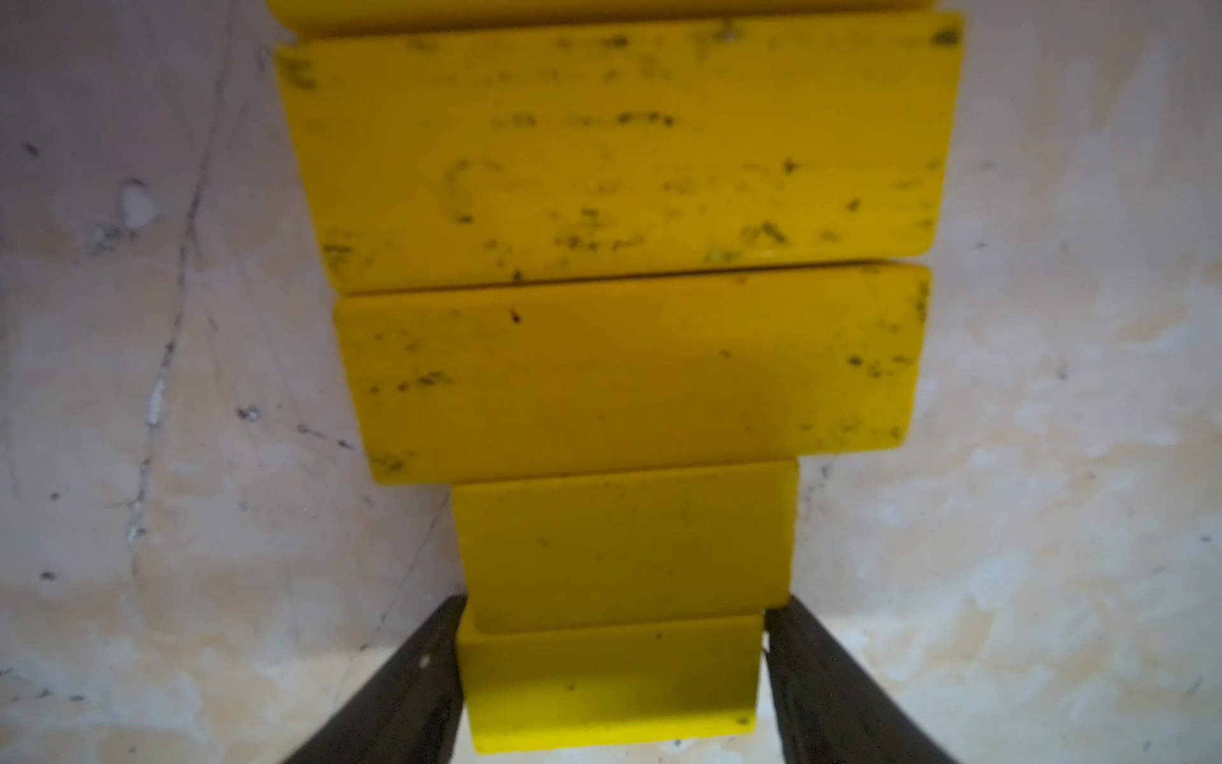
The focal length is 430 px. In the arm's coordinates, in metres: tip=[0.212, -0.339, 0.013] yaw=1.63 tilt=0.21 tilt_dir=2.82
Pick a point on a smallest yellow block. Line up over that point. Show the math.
Smallest yellow block: at (611, 682)
Spot straight below the gripper: (617, 622)
Error right in the image ≈ -0.002 m
Error up in the image ≈ -0.002 m
Image right, in the arm's axes = (cos(yaw), sin(yaw)) = (cos(1.63), sin(1.63)) = (-0.059, 0.998)
Image up, in the arm's axes = (-sin(yaw), cos(yaw)) = (-0.998, -0.059)
Move = error right · image right + error up · image up = -0.002 · (-0.059, 0.998) + (-0.002) · (-0.998, -0.059) = (0.002, -0.002) m
New position = tip + move = (0.212, -0.339) + (0.002, -0.002) = (0.214, -0.341) m
Length of the move = √(0.002² + (-0.002)²) = 0.003 m
Already lined up (within 0.02 m)? 0.003 < 0.02, so yes
